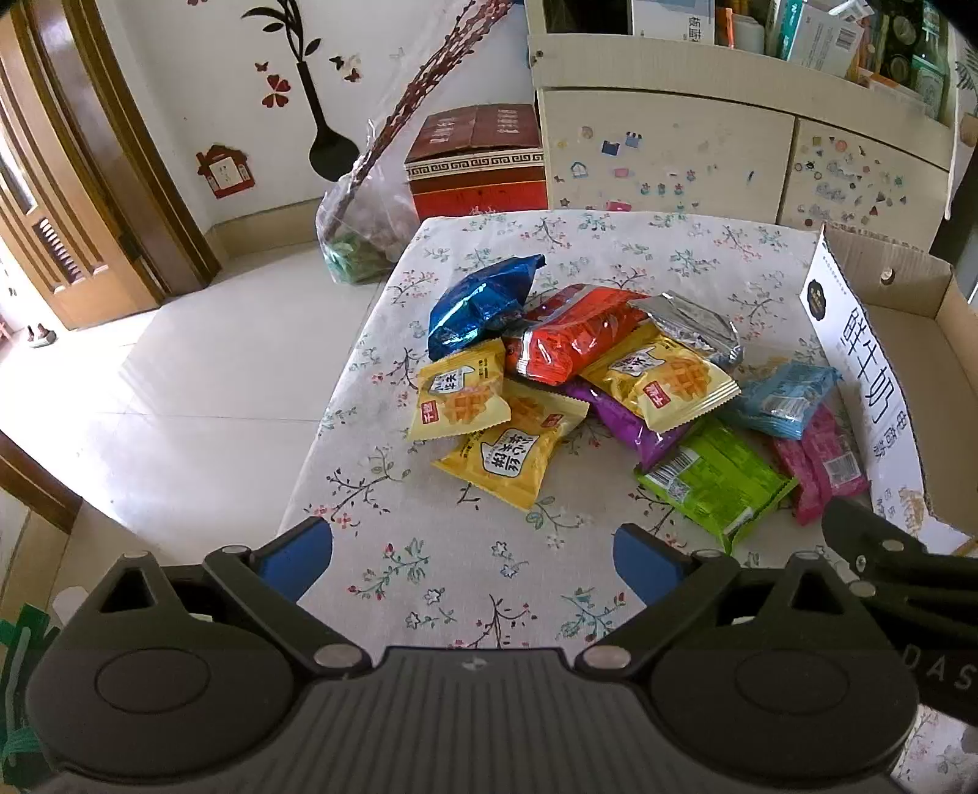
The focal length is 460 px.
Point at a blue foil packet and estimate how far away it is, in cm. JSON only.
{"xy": [474, 309], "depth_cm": 31.3}
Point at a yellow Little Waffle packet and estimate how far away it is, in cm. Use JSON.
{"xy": [459, 389], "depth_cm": 30.5}
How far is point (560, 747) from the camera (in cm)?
4.3
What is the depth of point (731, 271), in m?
0.366
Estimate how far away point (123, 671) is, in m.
0.043
